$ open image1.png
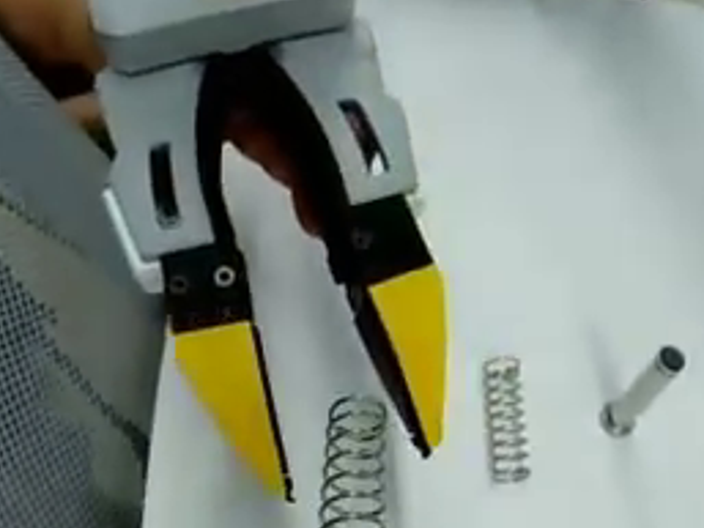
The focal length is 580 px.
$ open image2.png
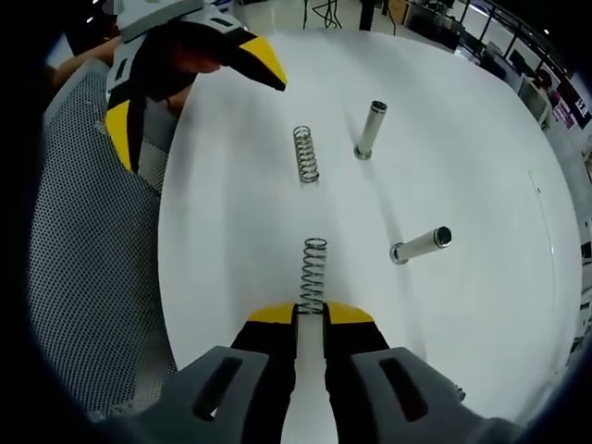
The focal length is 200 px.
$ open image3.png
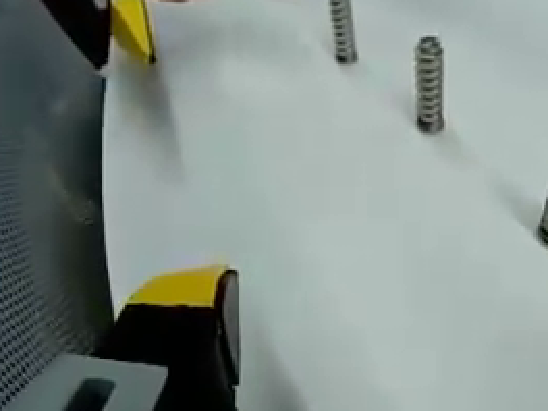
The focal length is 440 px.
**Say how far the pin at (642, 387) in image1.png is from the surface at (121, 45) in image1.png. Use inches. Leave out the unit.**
8.2

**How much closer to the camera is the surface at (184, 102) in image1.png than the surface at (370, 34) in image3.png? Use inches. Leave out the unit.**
7.3

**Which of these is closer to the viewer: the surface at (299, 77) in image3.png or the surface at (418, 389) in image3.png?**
surface at (418, 389) in image3.png

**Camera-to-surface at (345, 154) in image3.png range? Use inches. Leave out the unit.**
9.9

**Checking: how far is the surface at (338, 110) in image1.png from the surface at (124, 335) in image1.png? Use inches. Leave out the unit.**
7.6

